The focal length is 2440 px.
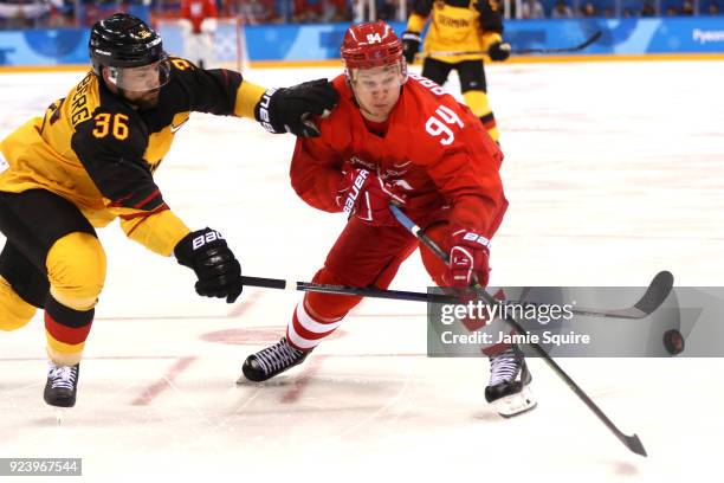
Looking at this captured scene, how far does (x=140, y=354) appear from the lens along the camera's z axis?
6891mm

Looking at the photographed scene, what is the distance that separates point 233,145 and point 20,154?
976cm

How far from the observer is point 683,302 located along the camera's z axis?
7.58m

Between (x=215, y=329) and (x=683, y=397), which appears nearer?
(x=683, y=397)

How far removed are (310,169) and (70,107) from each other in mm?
637

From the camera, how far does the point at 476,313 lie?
575 cm

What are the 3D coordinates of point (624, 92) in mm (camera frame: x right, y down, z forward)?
(2231, -1264, 20766)

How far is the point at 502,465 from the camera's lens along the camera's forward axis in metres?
5.04

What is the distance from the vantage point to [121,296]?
824cm

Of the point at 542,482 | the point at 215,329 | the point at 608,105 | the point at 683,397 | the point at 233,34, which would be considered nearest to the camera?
the point at 542,482

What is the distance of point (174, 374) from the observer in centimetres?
650

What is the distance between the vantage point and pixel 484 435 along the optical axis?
544 centimetres

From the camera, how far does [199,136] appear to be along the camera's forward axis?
667 inches

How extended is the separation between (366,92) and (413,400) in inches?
32.9

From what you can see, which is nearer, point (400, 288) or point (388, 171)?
point (388, 171)

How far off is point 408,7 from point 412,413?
22.8 m

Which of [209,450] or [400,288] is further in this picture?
[400,288]

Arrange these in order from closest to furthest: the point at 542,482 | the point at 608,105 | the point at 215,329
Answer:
the point at 542,482 → the point at 215,329 → the point at 608,105

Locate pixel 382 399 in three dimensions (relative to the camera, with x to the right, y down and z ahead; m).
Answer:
(0.05, 0.39, 6.00)

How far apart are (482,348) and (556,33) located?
2143cm

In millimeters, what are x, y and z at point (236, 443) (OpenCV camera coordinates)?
(-279, 447, 5410)

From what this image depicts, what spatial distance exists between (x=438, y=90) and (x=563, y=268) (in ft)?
9.04

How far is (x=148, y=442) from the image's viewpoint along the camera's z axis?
17.9ft
